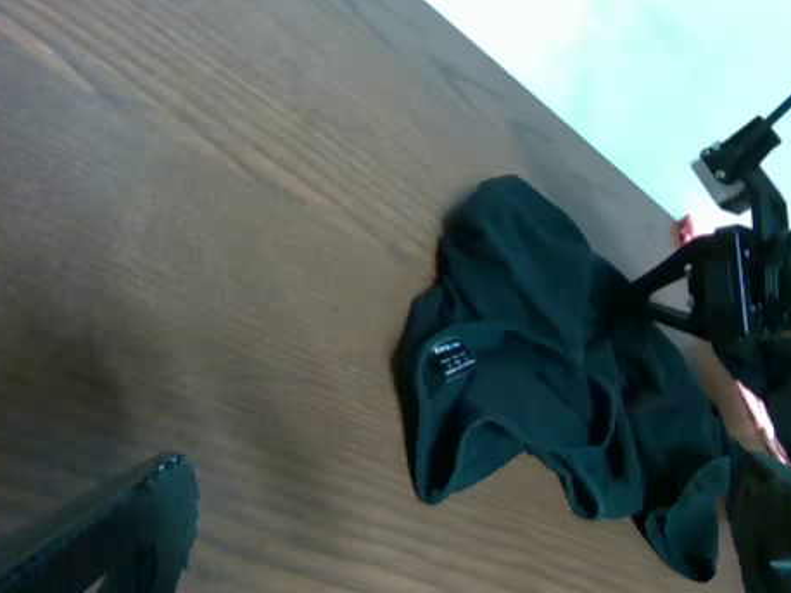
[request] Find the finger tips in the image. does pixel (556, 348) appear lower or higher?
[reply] higher
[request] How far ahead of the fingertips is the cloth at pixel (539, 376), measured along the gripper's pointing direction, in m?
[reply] 0.22 m
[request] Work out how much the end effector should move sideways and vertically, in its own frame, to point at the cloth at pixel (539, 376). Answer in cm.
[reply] 5 cm to the right, 13 cm down
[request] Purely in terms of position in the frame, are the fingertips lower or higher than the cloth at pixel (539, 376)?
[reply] lower
